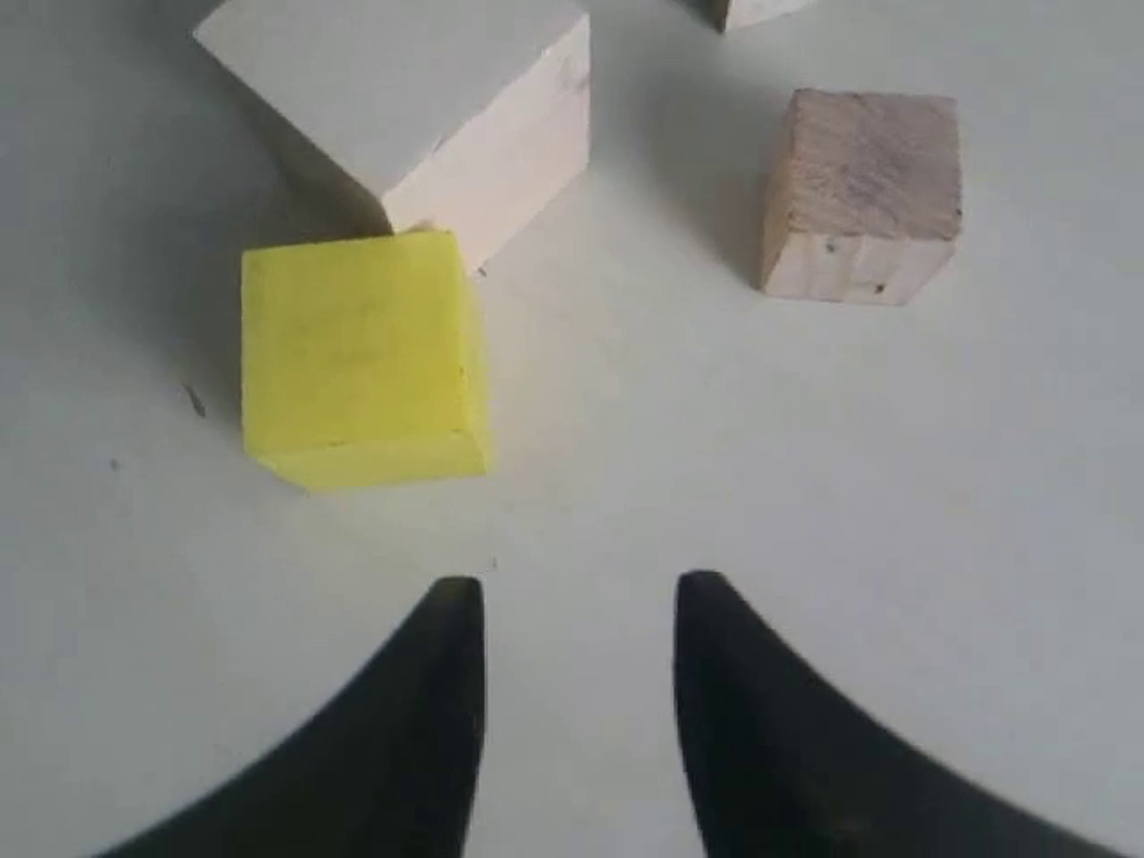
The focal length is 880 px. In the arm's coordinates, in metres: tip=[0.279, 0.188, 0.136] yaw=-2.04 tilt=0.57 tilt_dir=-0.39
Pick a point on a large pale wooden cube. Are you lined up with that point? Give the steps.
Large pale wooden cube: pixel (435, 115)
Spot straight below the gripper: (586, 612)
Error right in the picture: about -0.041 m
Error up in the picture: about 0.129 m
Picture right, in the arm's axes = (cos(yaw), sin(yaw)) = (cos(-2.04), sin(-2.04)) = (-0.452, -0.892)
Picture up, in the arm's axes = (-sin(yaw), cos(yaw)) = (0.892, -0.452)
Move = error right * picture right + error up * picture up = -0.041 * (-0.452, -0.892) + 0.129 * (0.892, -0.452) = (0.134, -0.022) m
New position = tip + move = (0.279, 0.188) + (0.134, -0.022) = (0.413, 0.166) m
Distance to move = sqrt(0.134^2 + (-0.022)^2) = 0.136 m
Lined up (within 0.02 m)? 0.136 >= 0.02, so no
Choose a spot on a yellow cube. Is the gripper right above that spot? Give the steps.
Yellow cube: pixel (363, 356)
Spot straight below the gripper: (586, 612)
Error right in the picture: about -0.059 m
Error up in the picture: about 0.066 m
Picture right, in the arm's axes = (cos(yaw), sin(yaw)) = (cos(-2.04), sin(-2.04)) = (-0.452, -0.892)
Picture up, in the arm's axes = (-sin(yaw), cos(yaw)) = (0.892, -0.452)
Move = error right * picture right + error up * picture up = -0.059 * (-0.452, -0.892) + 0.066 * (0.892, -0.452) = (0.086, 0.023) m
New position = tip + move = (0.279, 0.188) + (0.086, 0.023) = (0.365, 0.211) m
Distance to move = sqrt(0.086^2 + 0.023^2) = 0.089 m
Lined up (within 0.02 m)? 0.089 >= 0.02, so no
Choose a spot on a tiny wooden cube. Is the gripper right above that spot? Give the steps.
Tiny wooden cube: pixel (864, 195)
Spot straight below the gripper: (586, 612)
Error right in the picture: about 0.080 m
Error up in the picture: about 0.120 m
Picture right, in the arm's axes = (cos(yaw), sin(yaw)) = (cos(-2.04), sin(-2.04)) = (-0.452, -0.892)
Picture up, in the arm's axes = (-sin(yaw), cos(yaw)) = (0.892, -0.452)
Move = error right * picture right + error up * picture up = 0.080 * (-0.452, -0.892) + 0.120 * (0.892, -0.452) = (0.071, -0.126) m
New position = tip + move = (0.279, 0.188) + (0.071, -0.126) = (0.350, 0.062) m
Distance to move = sqrt(0.071^2 + (-0.126)^2) = 0.145 m
Lined up (within 0.02 m)? 0.145 >= 0.02, so no
